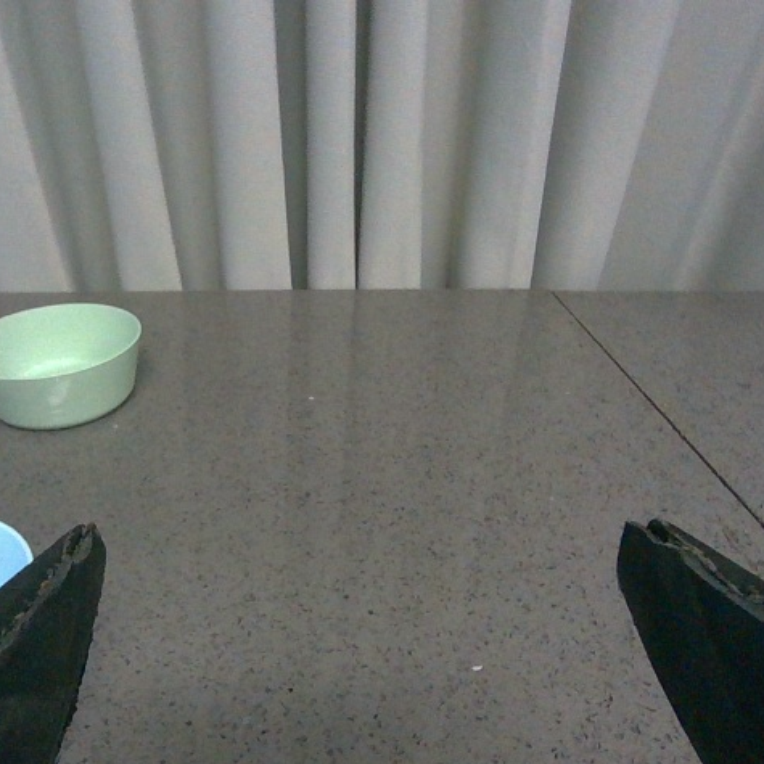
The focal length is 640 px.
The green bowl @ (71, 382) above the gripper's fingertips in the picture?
yes

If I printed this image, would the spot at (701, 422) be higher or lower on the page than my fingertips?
higher

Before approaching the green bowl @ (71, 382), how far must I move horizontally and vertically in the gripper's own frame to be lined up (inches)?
5.6 inches left / 4.6 inches down

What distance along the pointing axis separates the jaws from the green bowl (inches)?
10.2 inches

